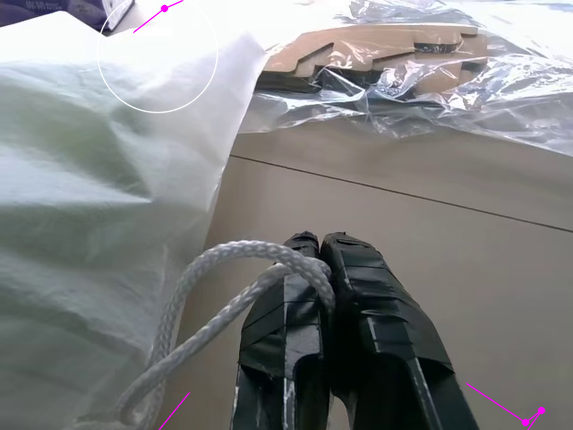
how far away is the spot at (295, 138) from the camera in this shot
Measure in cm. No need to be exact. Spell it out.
Twenty-three centimetres.
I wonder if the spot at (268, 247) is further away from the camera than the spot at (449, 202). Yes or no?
No.
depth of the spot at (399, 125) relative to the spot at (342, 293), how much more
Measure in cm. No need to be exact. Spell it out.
Sixteen centimetres.
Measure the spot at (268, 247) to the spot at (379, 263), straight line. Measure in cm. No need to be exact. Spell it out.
Two centimetres.
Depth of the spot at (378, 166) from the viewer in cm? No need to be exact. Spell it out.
Twenty-two centimetres.
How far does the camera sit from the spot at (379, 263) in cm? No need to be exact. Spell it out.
Seven centimetres.
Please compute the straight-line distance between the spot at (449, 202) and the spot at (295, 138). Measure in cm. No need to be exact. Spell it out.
Ten centimetres.
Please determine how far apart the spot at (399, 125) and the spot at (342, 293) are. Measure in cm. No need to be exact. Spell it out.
Nineteen centimetres.
